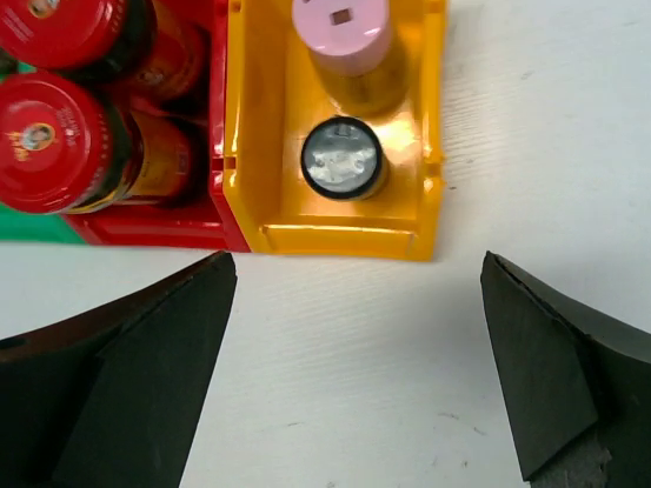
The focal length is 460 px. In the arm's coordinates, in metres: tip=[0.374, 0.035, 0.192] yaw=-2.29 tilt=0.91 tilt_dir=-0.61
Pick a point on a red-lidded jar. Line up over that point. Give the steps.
Red-lidded jar: pixel (79, 17)
Spot straight below the gripper: (395, 242)
Offset right in the image ≈ -0.138 m
Offset up in the image ≈ 0.106 m
Image right, in the arm's axes = (cos(yaw), sin(yaw)) = (cos(-2.29), sin(-2.29)) = (-0.659, -0.752)
Image up, in the arm's axes = (-sin(yaw), cos(yaw)) = (0.752, -0.659)
Move = offset right · image right + offset up · image up = -0.138 · (-0.659, -0.752) + 0.106 · (0.752, -0.659) = (0.171, 0.034) m
New position = tip + move = (0.374, 0.035) + (0.171, 0.034) = (0.545, 0.069) m
Length of the move = √(0.171² + 0.034²) = 0.174 m
Lined up before moving (within 0.02 m)? 0.174 ≥ 0.02, so no
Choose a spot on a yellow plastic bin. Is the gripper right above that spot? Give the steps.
Yellow plastic bin: pixel (276, 102)
Spot straight below the gripper: (395, 242)
Offset right in the image ≈ -0.085 m
Offset up in the image ≈ 0.093 m
Image right, in the arm's axes = (cos(yaw), sin(yaw)) = (cos(-2.29), sin(-2.29)) = (-0.659, -0.752)
Image up, in the arm's axes = (-sin(yaw), cos(yaw)) = (0.752, -0.659)
Move = offset right · image right + offset up · image up = -0.085 · (-0.659, -0.752) + 0.093 · (0.752, -0.659) = (0.126, 0.003) m
New position = tip + move = (0.374, 0.035) + (0.126, 0.003) = (0.500, 0.038) m
Length of the move = √(0.126² + 0.003²) = 0.126 m
Lined up (within 0.02 m)? 0.126 ≥ 0.02, so no
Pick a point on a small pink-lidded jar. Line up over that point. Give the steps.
Small pink-lidded jar: pixel (341, 2)
Spot straight below the gripper: (395, 242)
Offset right in the image ≈ -0.021 m
Offset up in the image ≈ 0.118 m
Image right, in the arm's axes = (cos(yaw), sin(yaw)) = (cos(-2.29), sin(-2.29)) = (-0.659, -0.752)
Image up, in the arm's axes = (-sin(yaw), cos(yaw)) = (0.752, -0.659)
Move = offset right · image right + offset up · image up = -0.021 · (-0.659, -0.752) + 0.118 · (0.752, -0.659) = (0.103, -0.062) m
New position = tip + move = (0.374, 0.035) + (0.103, -0.062) = (0.477, -0.027) m
Length of the move = √(0.103² + (-0.062)²) = 0.120 m
Lined up before moving (within 0.02 m)? 0.120 ≥ 0.02, so no
